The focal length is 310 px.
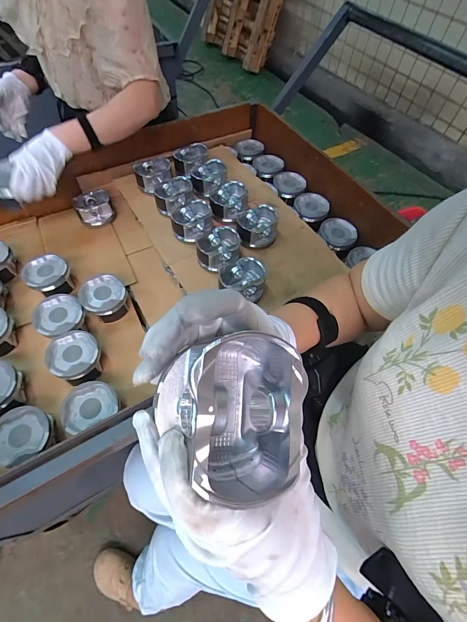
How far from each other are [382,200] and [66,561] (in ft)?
7.206

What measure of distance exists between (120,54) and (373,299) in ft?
2.364

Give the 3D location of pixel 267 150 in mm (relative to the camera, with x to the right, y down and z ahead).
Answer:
(107, -510, 969)

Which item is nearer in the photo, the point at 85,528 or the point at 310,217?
the point at 310,217

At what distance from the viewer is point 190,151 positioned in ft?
2.793

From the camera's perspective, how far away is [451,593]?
19.9 centimetres

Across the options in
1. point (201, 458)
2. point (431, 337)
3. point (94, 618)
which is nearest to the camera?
point (201, 458)

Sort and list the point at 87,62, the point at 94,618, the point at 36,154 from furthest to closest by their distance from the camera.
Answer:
the point at 94,618 → the point at 87,62 → the point at 36,154

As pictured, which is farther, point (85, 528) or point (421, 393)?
point (85, 528)

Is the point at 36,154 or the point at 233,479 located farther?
the point at 36,154

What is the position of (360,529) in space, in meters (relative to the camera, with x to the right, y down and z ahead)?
(0.125, 0.216, 0.301)

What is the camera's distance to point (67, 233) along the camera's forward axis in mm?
792

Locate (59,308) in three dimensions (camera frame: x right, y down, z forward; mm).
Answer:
(-354, -6, 621)

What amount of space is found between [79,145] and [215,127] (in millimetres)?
434

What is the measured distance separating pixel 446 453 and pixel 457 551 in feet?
0.191

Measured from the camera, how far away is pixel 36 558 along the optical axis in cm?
86.1

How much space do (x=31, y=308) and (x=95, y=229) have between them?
0.259 m

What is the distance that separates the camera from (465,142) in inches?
79.02

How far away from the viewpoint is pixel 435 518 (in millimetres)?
211

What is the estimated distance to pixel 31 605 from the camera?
81.7 cm

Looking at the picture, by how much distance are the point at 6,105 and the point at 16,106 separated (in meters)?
0.028

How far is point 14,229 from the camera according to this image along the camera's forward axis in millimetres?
789

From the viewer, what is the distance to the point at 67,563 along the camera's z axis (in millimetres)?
859
